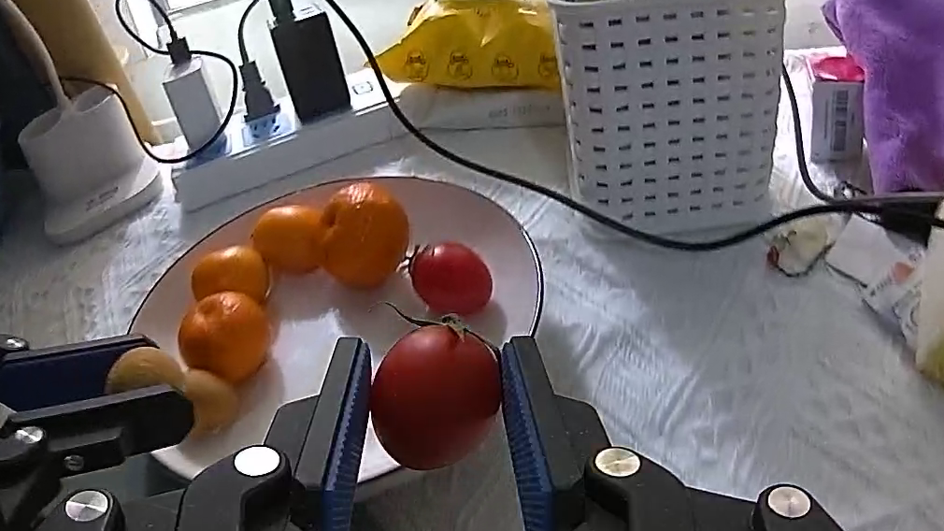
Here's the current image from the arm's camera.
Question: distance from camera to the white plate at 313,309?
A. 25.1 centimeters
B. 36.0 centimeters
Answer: A

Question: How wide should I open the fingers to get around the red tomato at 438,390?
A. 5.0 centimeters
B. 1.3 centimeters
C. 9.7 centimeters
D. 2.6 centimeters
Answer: D

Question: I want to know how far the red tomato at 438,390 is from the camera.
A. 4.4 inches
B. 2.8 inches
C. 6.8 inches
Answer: A

